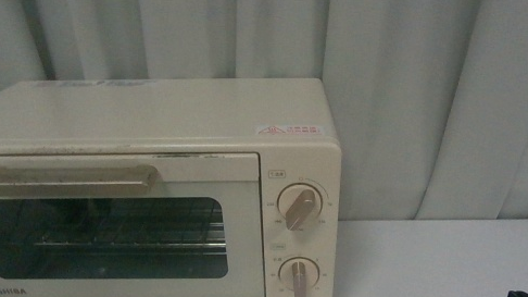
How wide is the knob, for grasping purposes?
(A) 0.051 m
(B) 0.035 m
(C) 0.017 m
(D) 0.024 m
(B)
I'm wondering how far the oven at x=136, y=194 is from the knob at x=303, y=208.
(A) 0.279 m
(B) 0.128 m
(B)
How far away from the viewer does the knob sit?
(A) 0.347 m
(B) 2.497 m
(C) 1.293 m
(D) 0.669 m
(A)
